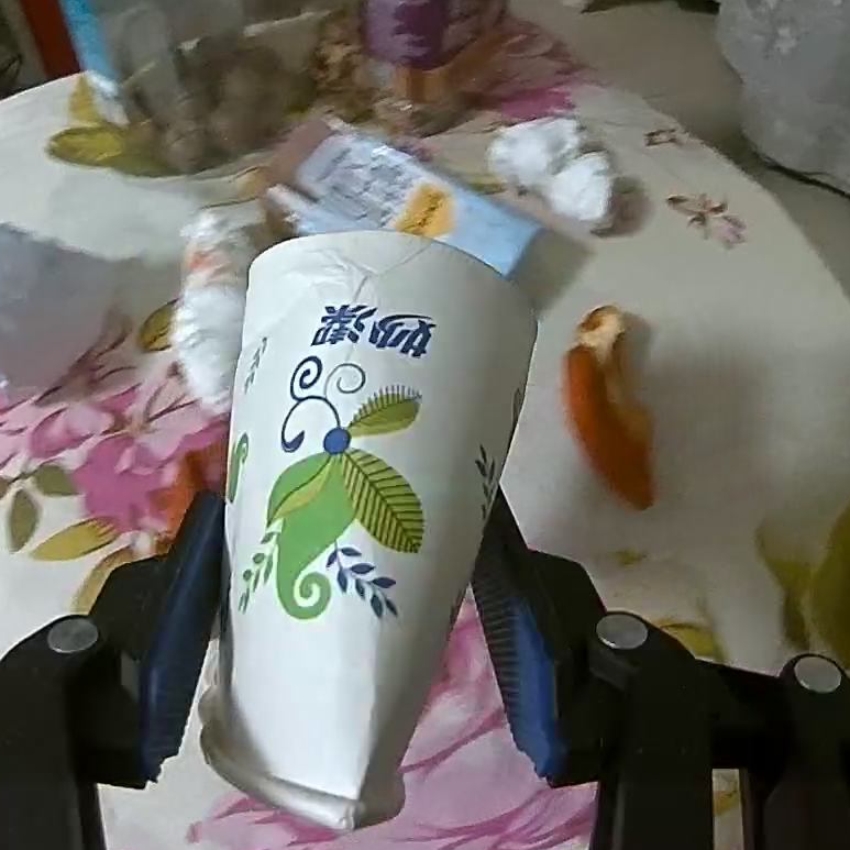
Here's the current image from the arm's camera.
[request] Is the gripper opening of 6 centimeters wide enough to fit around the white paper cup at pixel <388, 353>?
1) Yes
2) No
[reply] 1
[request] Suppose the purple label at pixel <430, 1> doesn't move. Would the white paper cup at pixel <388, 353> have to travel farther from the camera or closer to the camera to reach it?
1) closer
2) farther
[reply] 2
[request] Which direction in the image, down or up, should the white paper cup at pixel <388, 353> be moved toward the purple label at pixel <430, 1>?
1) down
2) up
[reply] 2
